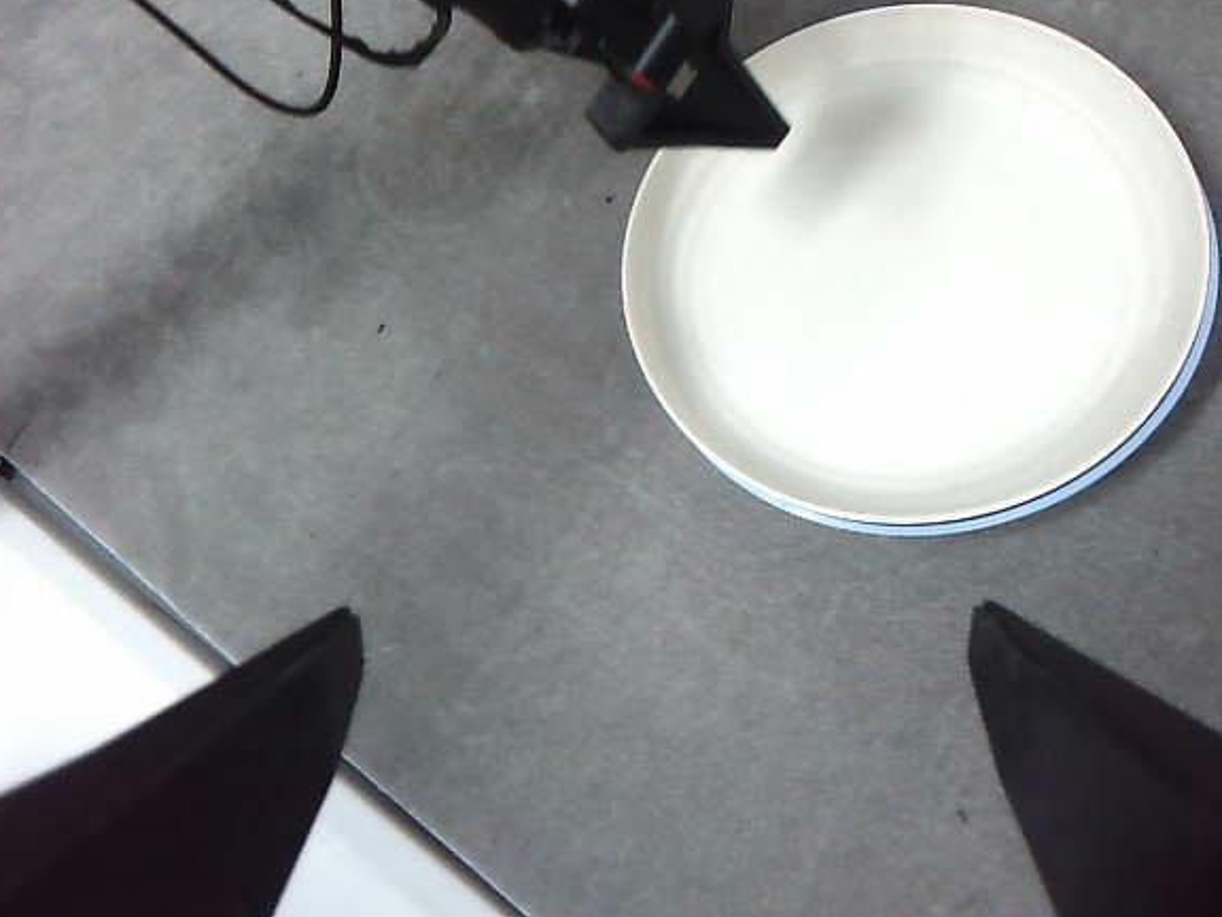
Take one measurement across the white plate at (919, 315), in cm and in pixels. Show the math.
Real size ~ 20.4 cm
Edge pixels: (730, 476), (1117, 71)
Apparent size = sqrt((1117 - 730)**2 + (476 - 71)**2) = 560 px
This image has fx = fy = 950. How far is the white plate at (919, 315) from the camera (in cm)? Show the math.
Distance = focal length * real size / apparent size = 950 * 20.4 / 560 = 34.6 cm
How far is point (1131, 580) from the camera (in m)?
0.310
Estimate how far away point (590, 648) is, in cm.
35.7
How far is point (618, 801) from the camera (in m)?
0.334
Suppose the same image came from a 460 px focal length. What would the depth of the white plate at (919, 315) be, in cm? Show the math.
Distance = focal length * real size / apparent size = 460 * 20.4 / 560 = 16.8 cm
